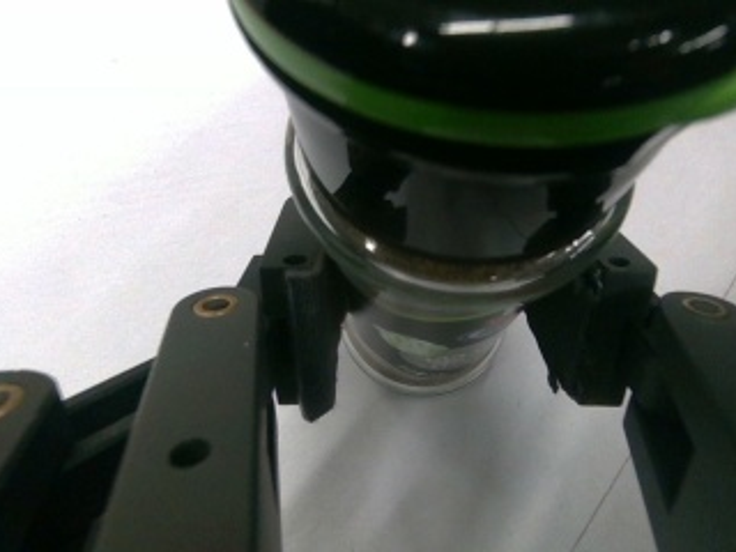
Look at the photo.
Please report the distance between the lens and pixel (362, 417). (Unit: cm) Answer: Roughly 12.4 centimetres.
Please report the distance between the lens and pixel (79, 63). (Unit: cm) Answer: Roughly 17.0 centimetres.
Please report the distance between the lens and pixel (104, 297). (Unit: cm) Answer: Roughly 13.9 centimetres.
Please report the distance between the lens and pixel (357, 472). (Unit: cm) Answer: Roughly 11.9 centimetres.
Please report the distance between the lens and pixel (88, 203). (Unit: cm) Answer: Roughly 15.0 centimetres.
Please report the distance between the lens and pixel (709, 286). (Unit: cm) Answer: Roughly 13.2 centimetres.
